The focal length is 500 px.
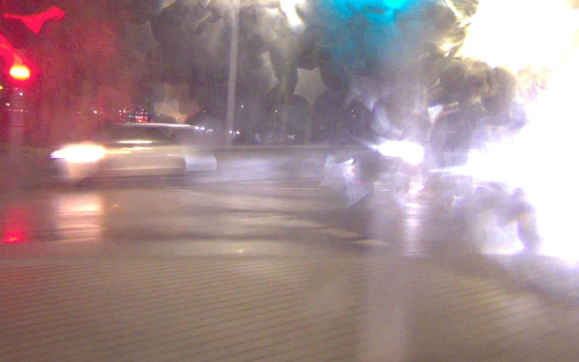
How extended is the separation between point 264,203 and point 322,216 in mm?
1271

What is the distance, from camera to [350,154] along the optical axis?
70.5ft

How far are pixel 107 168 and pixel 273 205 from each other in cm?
476

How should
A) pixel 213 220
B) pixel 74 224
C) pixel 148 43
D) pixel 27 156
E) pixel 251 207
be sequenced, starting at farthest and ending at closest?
pixel 148 43
pixel 27 156
pixel 251 207
pixel 213 220
pixel 74 224

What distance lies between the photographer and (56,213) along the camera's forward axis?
22.9 ft

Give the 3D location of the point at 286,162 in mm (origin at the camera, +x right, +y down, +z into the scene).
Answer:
(-129, -666, 18563)

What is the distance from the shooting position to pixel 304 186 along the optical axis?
11544 millimetres

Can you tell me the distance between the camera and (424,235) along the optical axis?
22.7 ft

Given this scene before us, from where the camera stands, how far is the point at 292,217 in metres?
7.69

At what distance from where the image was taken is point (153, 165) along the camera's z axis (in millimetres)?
11921

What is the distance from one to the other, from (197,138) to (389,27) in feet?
32.8

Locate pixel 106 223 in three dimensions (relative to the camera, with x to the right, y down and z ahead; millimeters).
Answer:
(-2383, 531, 6440)

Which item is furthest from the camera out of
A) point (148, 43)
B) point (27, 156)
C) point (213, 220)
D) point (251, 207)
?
point (148, 43)

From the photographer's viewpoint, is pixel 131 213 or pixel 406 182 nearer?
pixel 406 182

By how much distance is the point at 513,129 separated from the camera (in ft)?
144

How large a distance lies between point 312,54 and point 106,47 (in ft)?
32.9

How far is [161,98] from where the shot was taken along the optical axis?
20.5m

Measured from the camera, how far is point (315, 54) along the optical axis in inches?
956

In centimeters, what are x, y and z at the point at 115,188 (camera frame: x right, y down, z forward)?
(-351, 16, 997)

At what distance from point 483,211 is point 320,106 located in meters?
21.5

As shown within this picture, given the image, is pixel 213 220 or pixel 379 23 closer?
pixel 379 23

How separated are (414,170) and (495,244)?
169 inches

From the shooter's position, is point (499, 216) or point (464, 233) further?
point (499, 216)
